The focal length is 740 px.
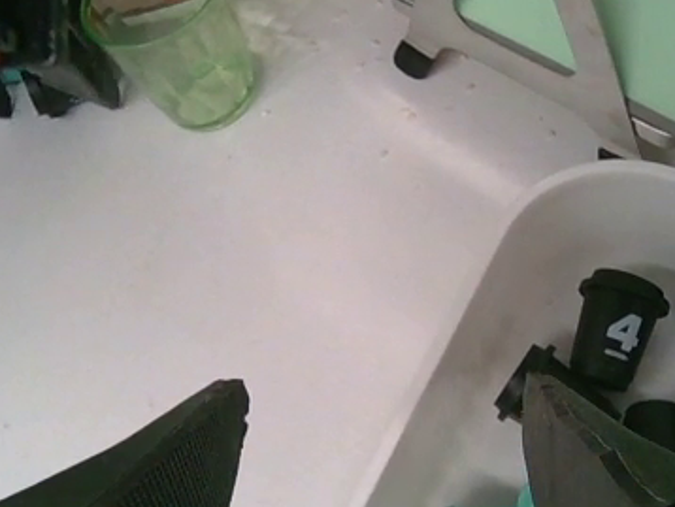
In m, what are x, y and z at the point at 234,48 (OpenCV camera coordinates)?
(-0.052, -0.104, 0.391)

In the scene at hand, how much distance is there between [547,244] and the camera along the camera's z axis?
296 mm

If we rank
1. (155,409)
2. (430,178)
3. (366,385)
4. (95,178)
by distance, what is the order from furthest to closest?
1. (95,178)
2. (430,178)
3. (155,409)
4. (366,385)

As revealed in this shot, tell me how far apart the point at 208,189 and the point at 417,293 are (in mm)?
133

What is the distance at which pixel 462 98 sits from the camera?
1.278 ft

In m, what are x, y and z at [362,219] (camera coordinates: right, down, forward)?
(0.013, -0.016, 0.370)

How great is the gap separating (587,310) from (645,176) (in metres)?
0.056

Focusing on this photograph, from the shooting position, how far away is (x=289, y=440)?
324mm

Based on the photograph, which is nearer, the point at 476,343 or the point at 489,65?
the point at 476,343

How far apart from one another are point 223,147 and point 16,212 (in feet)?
0.412

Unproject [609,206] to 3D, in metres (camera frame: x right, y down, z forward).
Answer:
(0.106, -0.018, 0.284)

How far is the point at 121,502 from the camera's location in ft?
0.283

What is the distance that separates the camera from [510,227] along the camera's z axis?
0.897ft

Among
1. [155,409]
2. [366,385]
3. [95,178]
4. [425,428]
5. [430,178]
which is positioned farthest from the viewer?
[95,178]

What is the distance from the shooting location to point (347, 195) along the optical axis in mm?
379

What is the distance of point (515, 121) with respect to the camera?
0.374 meters

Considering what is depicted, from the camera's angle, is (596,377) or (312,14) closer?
(596,377)

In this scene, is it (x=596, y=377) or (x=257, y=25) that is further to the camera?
(x=257, y=25)

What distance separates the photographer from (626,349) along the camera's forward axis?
277mm

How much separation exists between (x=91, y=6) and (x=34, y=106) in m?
0.087

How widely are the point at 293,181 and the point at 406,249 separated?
0.075m

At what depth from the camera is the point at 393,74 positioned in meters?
0.410

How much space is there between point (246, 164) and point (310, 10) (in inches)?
4.33
